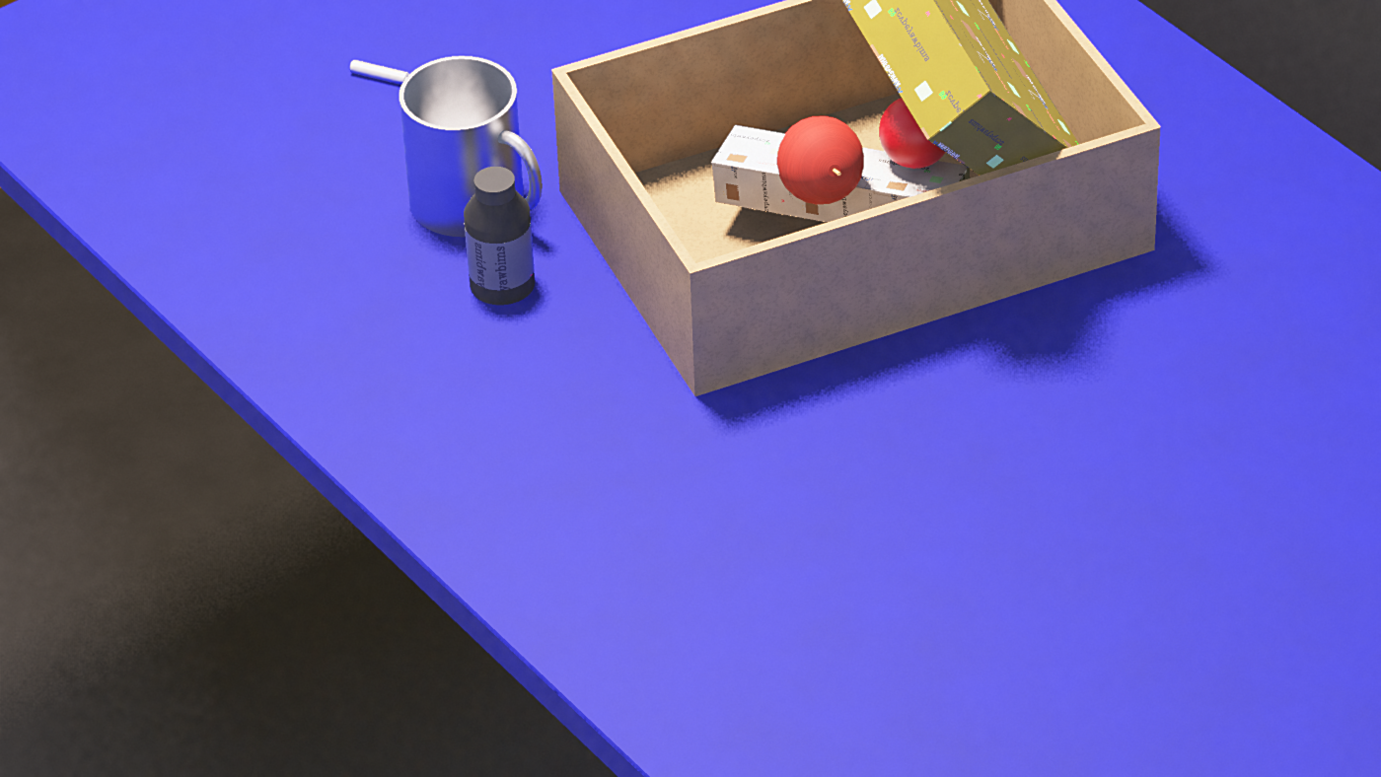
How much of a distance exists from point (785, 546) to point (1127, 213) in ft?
1.319

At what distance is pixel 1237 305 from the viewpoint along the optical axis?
11.176ft

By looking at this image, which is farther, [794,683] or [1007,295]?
[1007,295]

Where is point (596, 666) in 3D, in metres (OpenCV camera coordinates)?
(-0.065, 0.192, 3.150)

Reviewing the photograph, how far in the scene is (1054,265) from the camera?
3421 mm

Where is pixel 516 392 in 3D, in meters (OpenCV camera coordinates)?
(-0.128, 0.003, 3.359)

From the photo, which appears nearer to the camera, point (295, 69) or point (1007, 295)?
point (1007, 295)

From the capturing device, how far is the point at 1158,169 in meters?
3.402

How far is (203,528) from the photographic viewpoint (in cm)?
437.2

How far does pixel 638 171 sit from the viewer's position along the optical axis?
3.537 metres

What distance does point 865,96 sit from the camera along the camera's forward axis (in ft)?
11.769

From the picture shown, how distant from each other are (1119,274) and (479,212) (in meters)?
0.483

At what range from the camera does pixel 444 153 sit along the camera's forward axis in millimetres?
3437

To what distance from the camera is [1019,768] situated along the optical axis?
10.063 feet

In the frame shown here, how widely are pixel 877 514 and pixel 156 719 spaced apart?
1144mm

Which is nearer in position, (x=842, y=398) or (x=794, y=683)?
(x=794, y=683)

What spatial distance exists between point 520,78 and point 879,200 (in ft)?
1.234
